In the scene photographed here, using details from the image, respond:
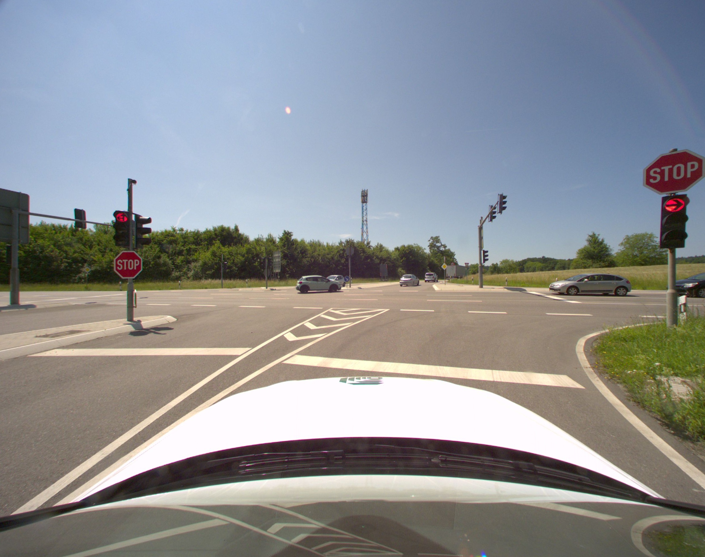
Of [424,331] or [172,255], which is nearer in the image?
[424,331]

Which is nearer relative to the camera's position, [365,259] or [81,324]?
[81,324]

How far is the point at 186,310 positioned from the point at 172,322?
12.1 feet

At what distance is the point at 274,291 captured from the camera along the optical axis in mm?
25374

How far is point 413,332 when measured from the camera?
7259 mm

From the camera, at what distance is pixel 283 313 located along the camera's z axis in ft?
37.3

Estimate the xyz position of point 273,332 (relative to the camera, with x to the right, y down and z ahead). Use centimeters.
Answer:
(-233, 152, 729)

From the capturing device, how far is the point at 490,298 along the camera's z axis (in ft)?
53.0

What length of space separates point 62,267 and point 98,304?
3878 centimetres

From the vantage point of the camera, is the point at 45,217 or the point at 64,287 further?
the point at 64,287

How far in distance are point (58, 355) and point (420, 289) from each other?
22693 mm

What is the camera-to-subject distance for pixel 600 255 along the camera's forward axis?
220ft

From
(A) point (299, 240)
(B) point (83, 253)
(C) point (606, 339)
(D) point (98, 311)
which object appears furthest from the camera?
(A) point (299, 240)

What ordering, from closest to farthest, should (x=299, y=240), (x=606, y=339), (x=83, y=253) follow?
(x=606, y=339) < (x=83, y=253) < (x=299, y=240)

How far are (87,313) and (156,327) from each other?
6.79 metres

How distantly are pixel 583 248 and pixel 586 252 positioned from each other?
4.67ft

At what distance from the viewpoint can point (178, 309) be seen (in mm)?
13211

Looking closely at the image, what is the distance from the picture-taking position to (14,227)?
1537 centimetres

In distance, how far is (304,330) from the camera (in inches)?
300

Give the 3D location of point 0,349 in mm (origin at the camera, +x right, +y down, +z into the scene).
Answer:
(-7258, 1456, 5362)

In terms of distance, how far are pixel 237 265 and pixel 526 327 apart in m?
49.9

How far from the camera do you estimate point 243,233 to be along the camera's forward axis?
59.6m

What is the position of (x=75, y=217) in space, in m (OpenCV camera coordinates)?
(-19.84, -4.11, 18.54)
